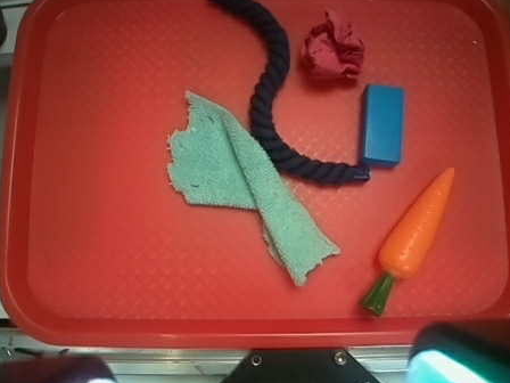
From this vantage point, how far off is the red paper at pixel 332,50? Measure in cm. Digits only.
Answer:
30.2
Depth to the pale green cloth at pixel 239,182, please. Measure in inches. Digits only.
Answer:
12.0
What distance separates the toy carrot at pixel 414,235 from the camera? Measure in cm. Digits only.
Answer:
29.0
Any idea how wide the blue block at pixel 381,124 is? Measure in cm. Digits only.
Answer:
3.3
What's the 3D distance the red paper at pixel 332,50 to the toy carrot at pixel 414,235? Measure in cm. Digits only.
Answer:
16.3
